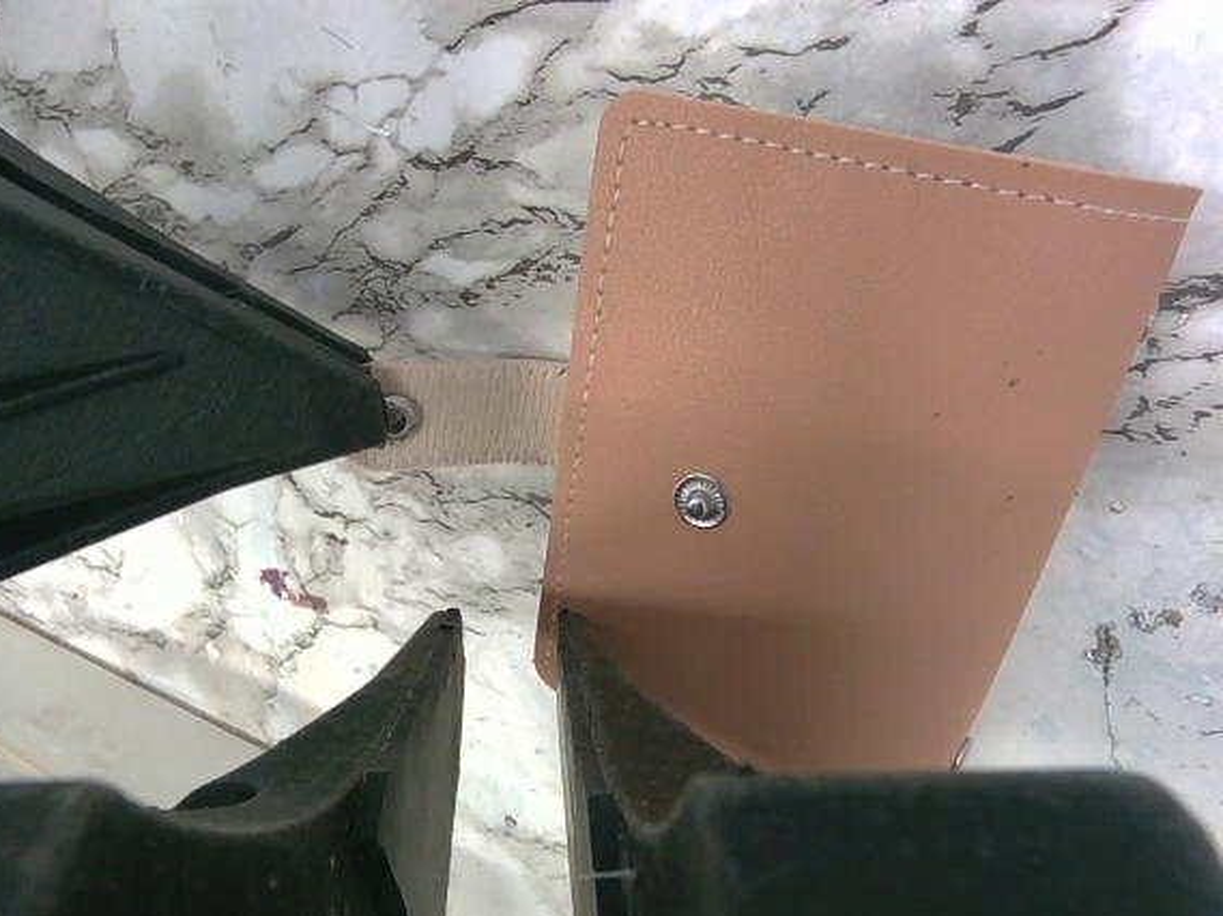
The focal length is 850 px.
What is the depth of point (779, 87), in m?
0.131
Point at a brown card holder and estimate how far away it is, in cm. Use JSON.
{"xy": [875, 332], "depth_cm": 10.9}
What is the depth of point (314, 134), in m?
0.180
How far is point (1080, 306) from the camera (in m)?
0.101
